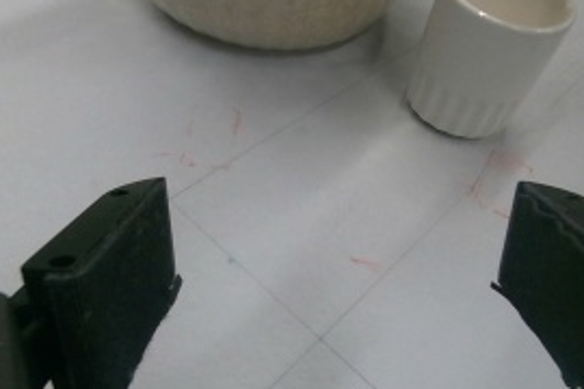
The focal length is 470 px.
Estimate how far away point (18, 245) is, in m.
0.19
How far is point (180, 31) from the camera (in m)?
0.28
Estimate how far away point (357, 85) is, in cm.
27.5
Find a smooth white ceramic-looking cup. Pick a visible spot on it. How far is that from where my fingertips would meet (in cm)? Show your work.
Where the fingertips would meet: pixel (328, 232), depth ≈ 10.8 cm
Smooth white ceramic-looking cup: pixel (494, 31), depth ≈ 20.3 cm
Forward = object depth - fingertip depth = 20.3 - 10.8 = 9.5 cm
Right of the fingertips ≈ 7.6 cm
Down from the fingertips ≈ -9.2 cm
Straight-line distance = √(forward² + right² + down²) = √(9.5² + 7.6² + (-9.2)²) = 15.3 cm
